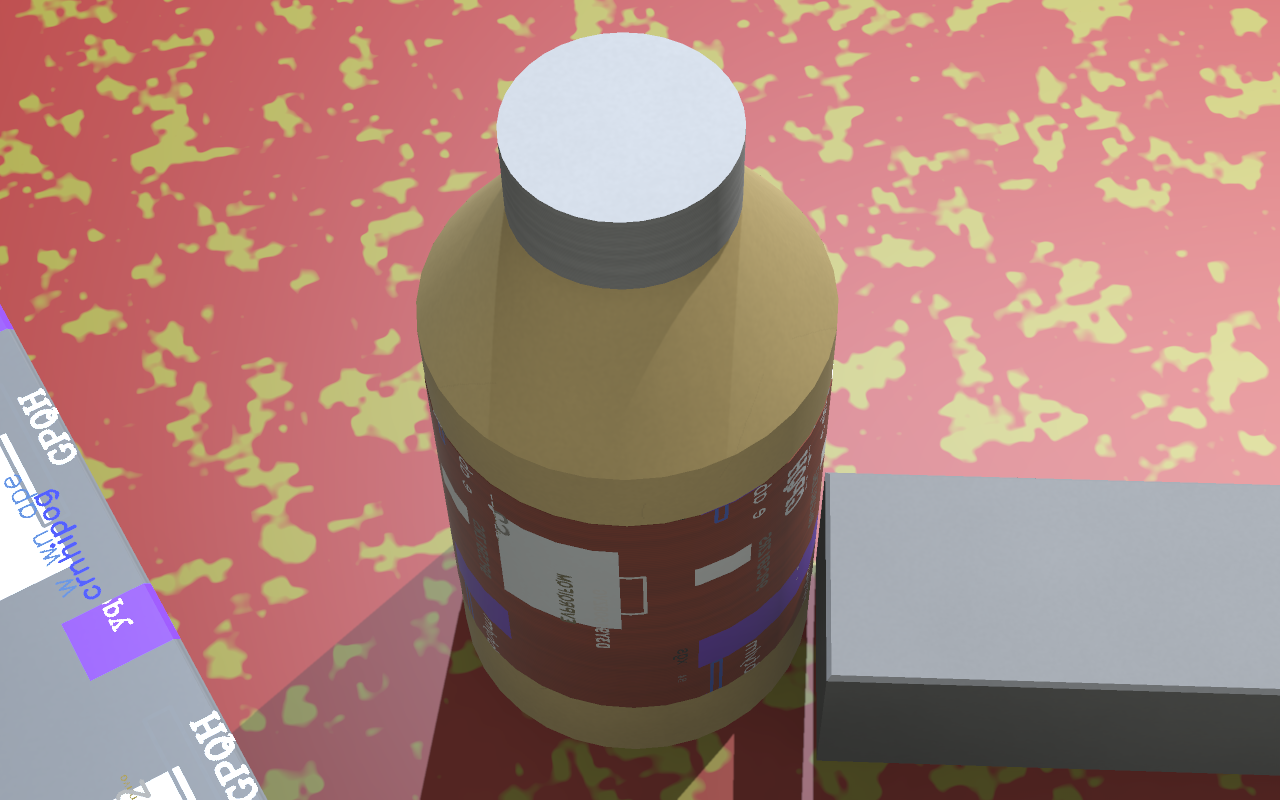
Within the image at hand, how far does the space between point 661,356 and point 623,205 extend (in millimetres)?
23

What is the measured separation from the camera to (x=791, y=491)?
298mm

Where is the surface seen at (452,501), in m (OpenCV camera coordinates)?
(-0.027, 0.014, 0.310)

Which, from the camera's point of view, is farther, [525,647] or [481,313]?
[525,647]

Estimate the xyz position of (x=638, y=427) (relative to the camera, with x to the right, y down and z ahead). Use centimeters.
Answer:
(0.0, 0.3, 27.2)

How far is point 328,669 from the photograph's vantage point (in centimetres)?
35.0

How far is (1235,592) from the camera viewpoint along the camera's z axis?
0.32 meters

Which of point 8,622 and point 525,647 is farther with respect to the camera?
point 525,647

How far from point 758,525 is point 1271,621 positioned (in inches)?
3.23

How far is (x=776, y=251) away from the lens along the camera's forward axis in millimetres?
278

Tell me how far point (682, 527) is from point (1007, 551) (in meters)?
0.07

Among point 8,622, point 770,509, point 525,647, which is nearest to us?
point 8,622

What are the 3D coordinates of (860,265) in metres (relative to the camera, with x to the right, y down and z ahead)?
(0.040, -0.024, 0.394)

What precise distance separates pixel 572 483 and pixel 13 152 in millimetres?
183

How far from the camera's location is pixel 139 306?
39.1 centimetres

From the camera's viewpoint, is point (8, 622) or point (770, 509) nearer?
point (8, 622)

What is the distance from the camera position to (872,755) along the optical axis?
1.106 ft

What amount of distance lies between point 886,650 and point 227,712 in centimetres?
10.6

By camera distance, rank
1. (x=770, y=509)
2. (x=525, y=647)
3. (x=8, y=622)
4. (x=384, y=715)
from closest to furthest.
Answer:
(x=8, y=622) < (x=770, y=509) < (x=525, y=647) < (x=384, y=715)

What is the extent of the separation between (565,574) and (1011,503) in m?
0.08

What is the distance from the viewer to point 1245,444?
372mm

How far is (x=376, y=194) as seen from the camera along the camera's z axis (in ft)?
1.33

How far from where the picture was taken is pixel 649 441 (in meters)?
0.27
